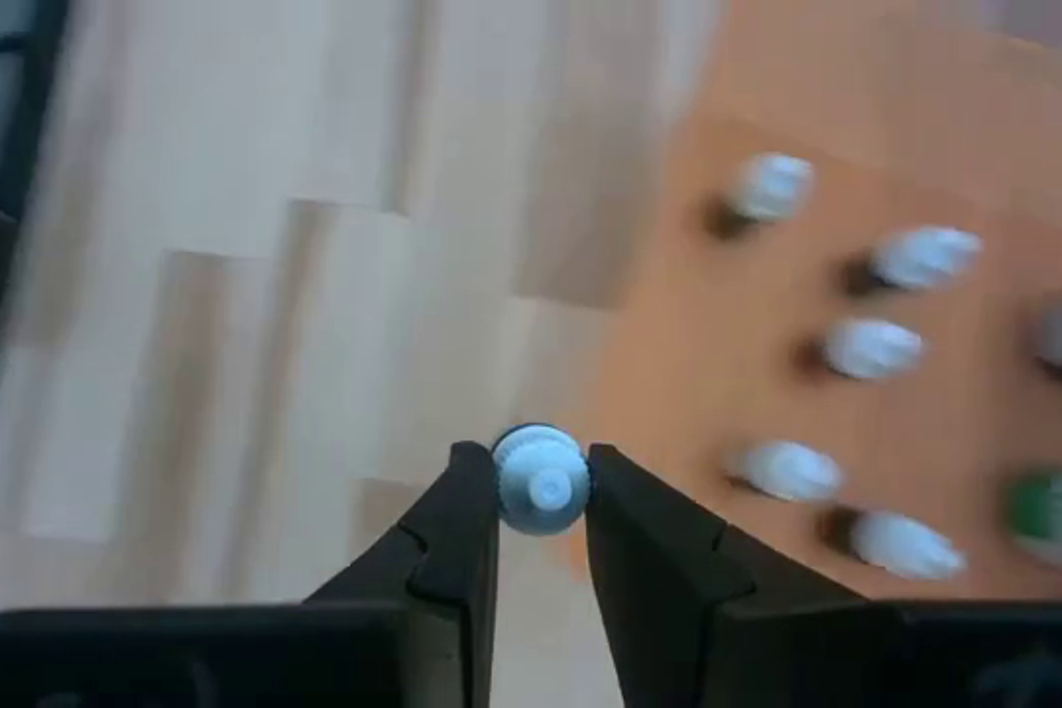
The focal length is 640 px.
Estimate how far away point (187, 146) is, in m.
0.244
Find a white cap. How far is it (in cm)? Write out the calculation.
Location: (872, 345)
Edge pixels: (874, 319), (874, 378)
Size in pixels = 378 - 319 = 59 px
Physical size ≈ 1.9 cm
Distance from the camera = focal length * physical size / size in pixels = 640 * 1.9 / 59 = 20.6 cm
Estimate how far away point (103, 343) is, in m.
0.234
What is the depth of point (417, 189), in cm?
24.1
